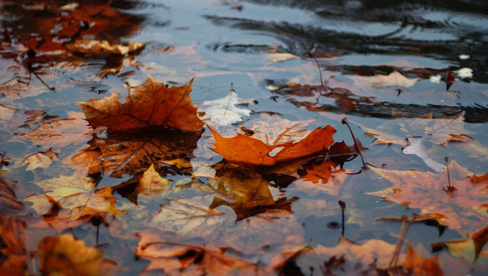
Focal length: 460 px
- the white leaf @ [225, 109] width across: 0.06 m.
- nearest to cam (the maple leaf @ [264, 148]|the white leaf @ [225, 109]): The maple leaf.
